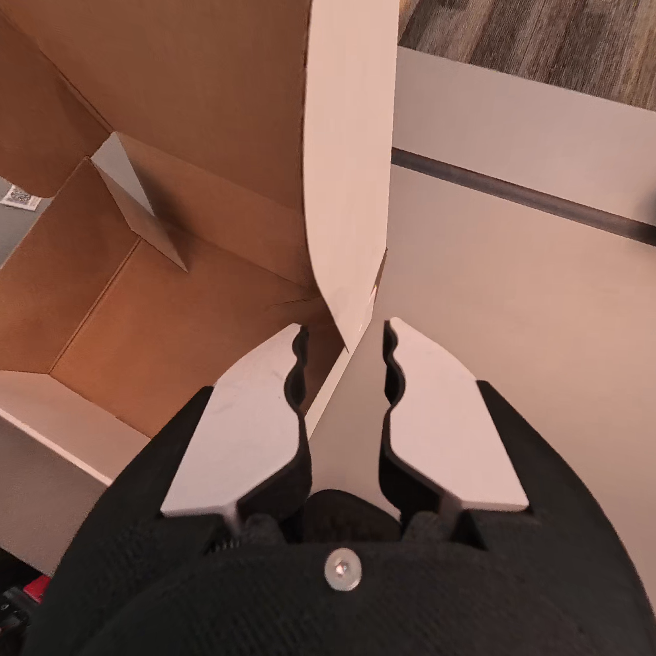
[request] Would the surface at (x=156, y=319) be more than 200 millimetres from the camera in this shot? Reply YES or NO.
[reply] YES.
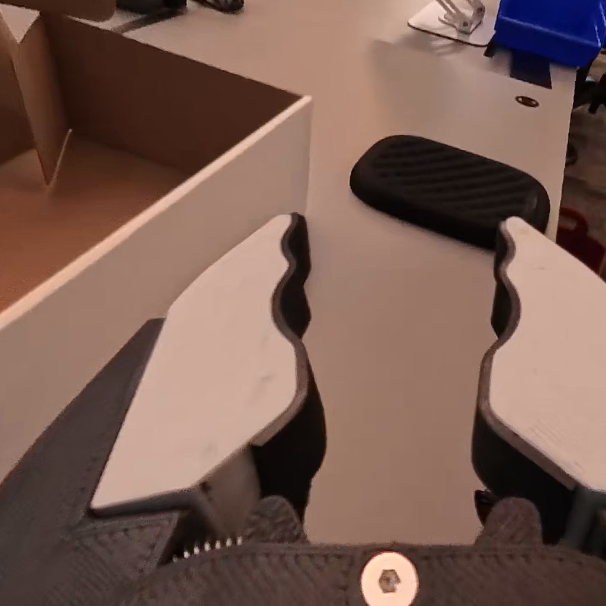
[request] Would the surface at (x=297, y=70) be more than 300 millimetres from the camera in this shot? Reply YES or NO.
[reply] YES.
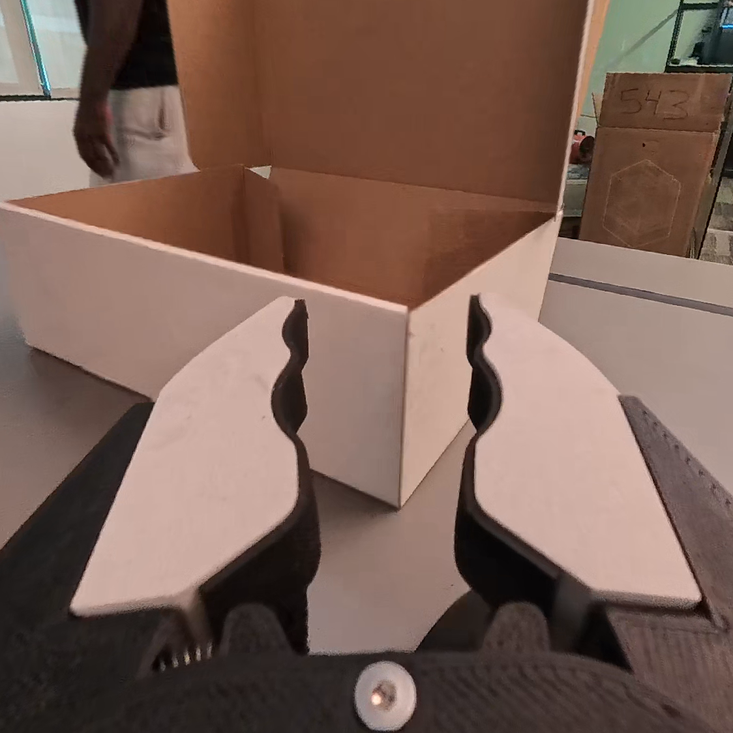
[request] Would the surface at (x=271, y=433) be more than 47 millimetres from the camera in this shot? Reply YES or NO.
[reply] YES.
